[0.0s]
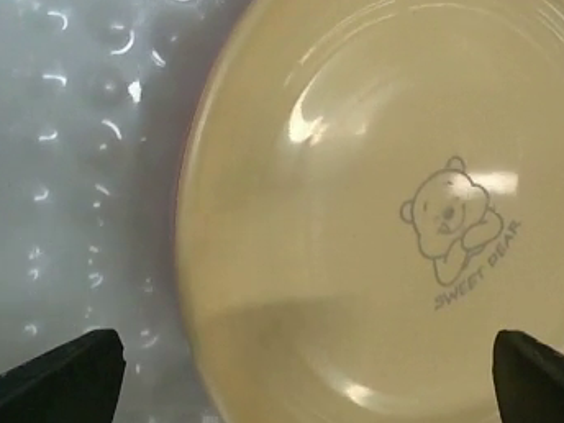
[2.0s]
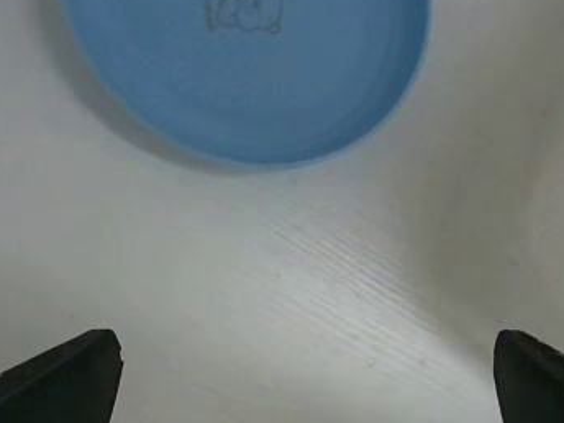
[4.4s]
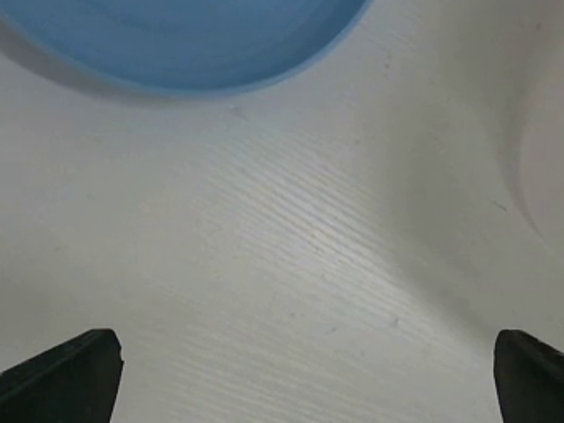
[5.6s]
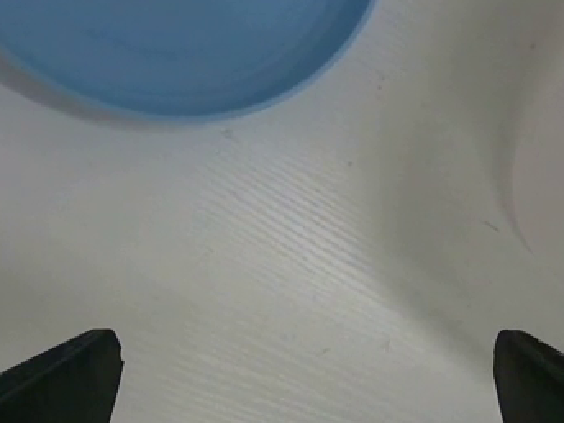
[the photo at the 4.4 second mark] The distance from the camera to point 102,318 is 0.284 m.
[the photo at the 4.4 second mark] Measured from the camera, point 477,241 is 0.333 m away.
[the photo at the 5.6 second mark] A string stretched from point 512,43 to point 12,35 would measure 0.242 m.
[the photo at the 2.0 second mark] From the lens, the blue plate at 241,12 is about 0.363 m away.
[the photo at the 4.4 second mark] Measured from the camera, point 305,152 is 0.309 m away.
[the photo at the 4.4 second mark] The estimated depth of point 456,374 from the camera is 0.329 m.
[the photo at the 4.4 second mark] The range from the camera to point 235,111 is 0.301 m.
